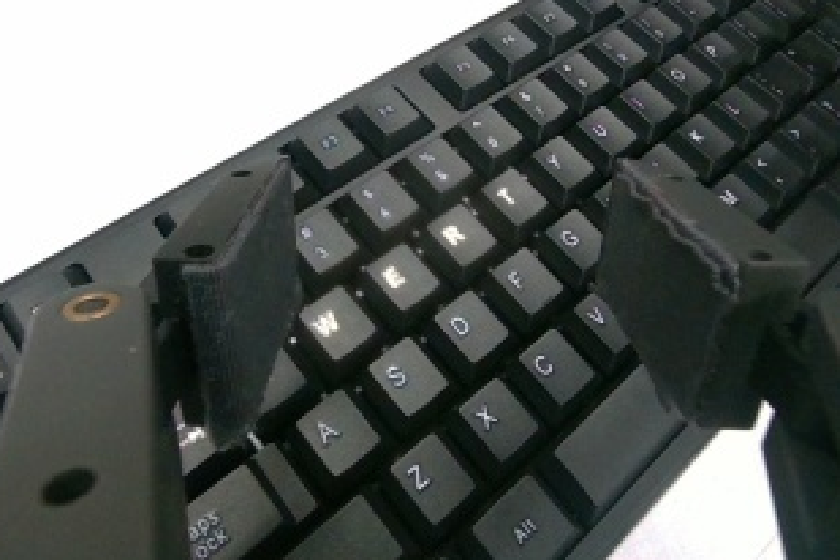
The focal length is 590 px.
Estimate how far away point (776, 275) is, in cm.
7.2
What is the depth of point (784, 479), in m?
0.068
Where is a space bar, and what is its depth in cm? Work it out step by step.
Location: (604, 455)
Edges: (586, 419), (638, 471)
Apparent size = sqrt((638 - 586)^2 + (471 - 419)^2) = 74 px
Real size: about 1.5 cm
Depth = focal length * real size / apparent size = 590 * 1.5 / 74 = 12.0 cm
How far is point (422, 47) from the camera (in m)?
0.205
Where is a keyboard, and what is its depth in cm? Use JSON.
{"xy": [463, 449], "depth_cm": 12.6}
